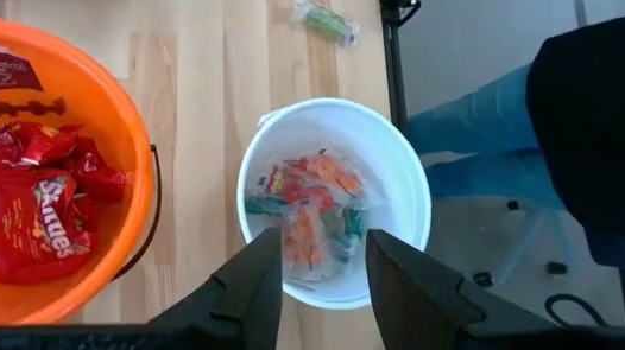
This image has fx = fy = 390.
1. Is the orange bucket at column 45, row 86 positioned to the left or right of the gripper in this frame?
Left
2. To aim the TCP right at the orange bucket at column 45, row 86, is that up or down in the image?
Up
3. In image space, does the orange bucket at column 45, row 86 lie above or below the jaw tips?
Above
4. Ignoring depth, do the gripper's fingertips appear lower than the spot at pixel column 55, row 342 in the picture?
No
